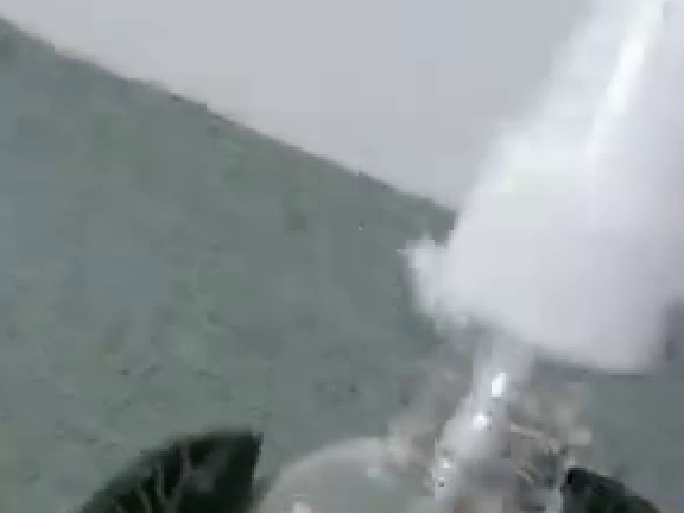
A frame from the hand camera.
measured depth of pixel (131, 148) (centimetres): 54.4
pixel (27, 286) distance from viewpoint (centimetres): 46.6
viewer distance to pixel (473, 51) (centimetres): 50.3
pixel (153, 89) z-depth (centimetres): 57.3
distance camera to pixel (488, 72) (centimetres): 50.7
